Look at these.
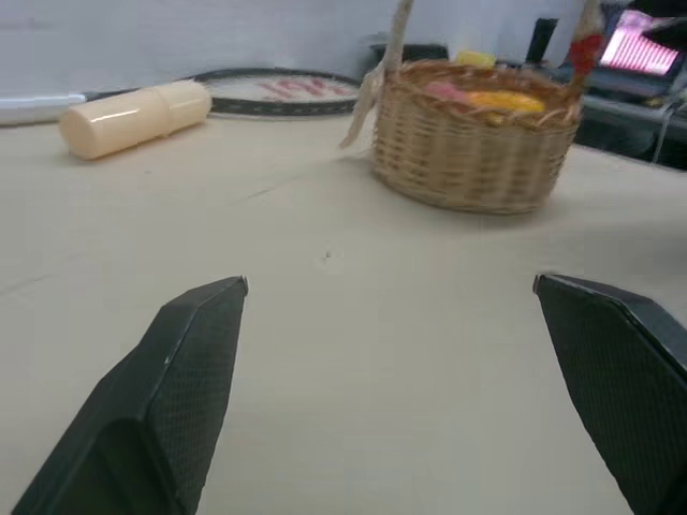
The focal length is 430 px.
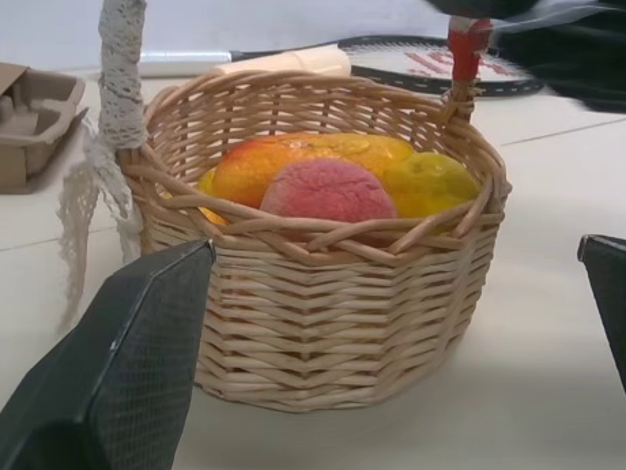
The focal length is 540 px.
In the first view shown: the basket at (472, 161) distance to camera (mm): 377
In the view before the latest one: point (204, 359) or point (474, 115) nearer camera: point (204, 359)
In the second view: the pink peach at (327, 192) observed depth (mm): 222
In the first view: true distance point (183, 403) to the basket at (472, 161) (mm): 359
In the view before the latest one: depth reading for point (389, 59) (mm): 434
